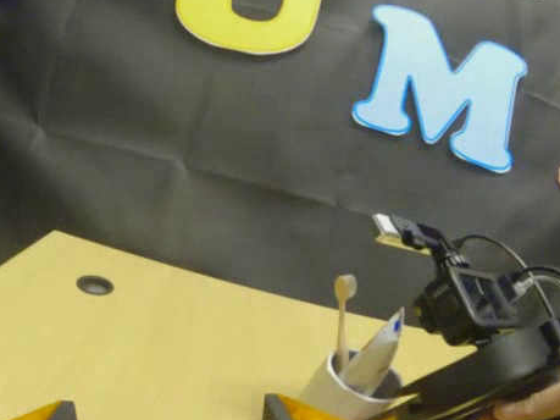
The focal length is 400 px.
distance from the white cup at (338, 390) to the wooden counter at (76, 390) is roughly 27 cm
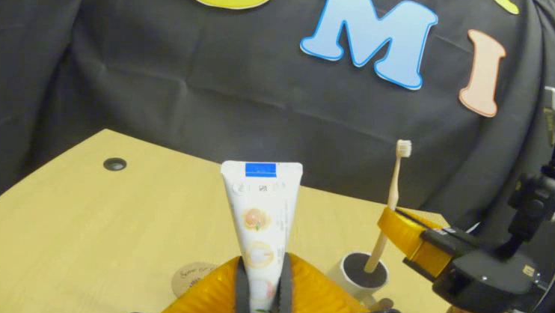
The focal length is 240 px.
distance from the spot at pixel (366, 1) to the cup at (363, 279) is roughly 87 cm
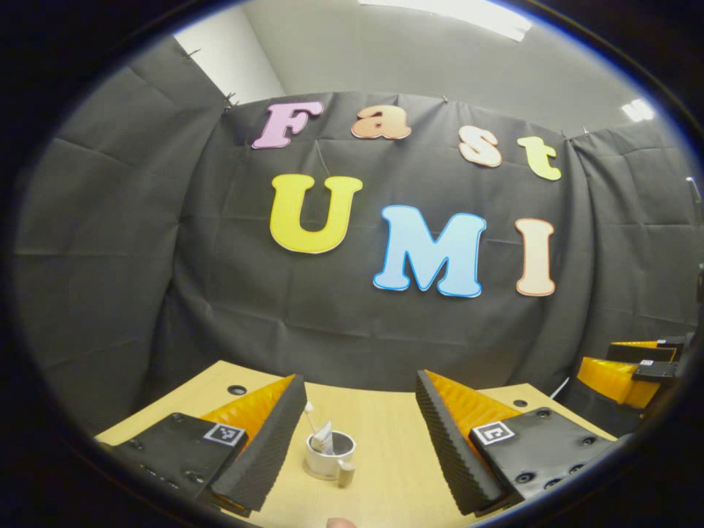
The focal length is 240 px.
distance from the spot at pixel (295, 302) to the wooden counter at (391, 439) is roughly 66 cm
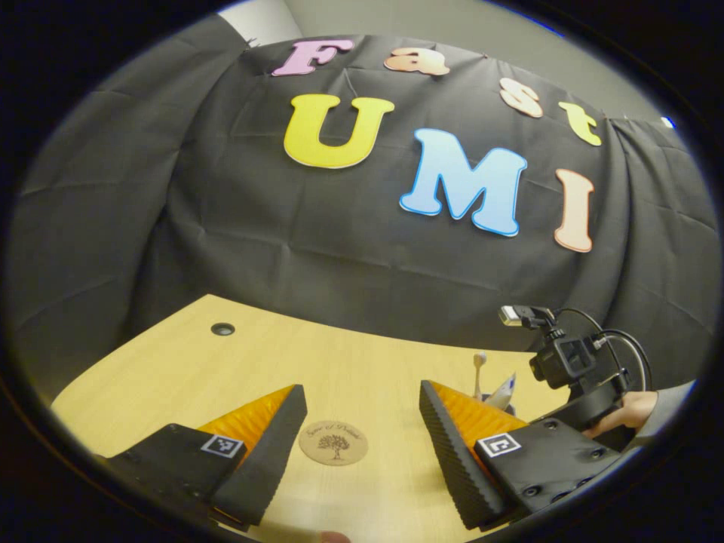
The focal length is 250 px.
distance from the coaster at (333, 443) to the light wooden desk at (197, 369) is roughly 30 cm
